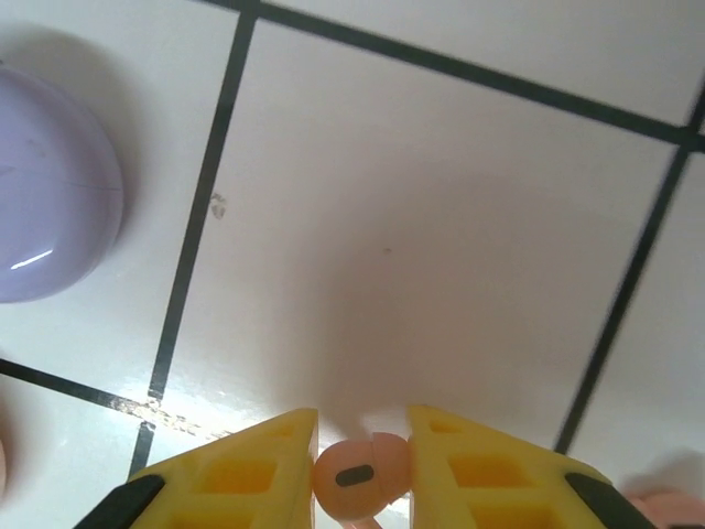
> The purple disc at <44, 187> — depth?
8.3cm.
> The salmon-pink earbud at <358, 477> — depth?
9.0cm.
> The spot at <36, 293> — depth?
9.2cm.
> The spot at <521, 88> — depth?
9.4cm.
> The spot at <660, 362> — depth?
10.0cm.
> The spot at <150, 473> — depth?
6.5cm.
